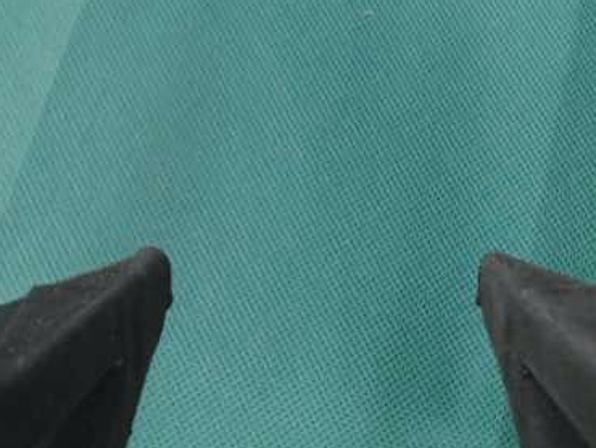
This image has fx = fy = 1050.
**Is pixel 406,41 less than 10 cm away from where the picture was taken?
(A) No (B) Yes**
(A)

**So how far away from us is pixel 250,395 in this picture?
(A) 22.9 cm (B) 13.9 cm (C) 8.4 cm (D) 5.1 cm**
(A)

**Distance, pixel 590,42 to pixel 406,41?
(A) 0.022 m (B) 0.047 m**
(B)

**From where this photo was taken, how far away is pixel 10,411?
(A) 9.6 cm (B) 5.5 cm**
(A)

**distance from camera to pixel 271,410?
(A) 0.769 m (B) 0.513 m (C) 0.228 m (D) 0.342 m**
(C)

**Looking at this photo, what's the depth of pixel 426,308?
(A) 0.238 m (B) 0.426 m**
(A)

